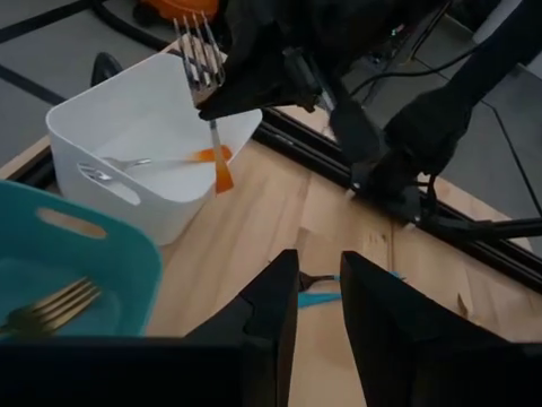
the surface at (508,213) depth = 2522 millimetres
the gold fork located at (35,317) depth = 270 millimetres
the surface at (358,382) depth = 350 millimetres
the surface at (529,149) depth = 3615 millimetres
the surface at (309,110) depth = 257 millimetres
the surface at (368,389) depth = 81 millimetres
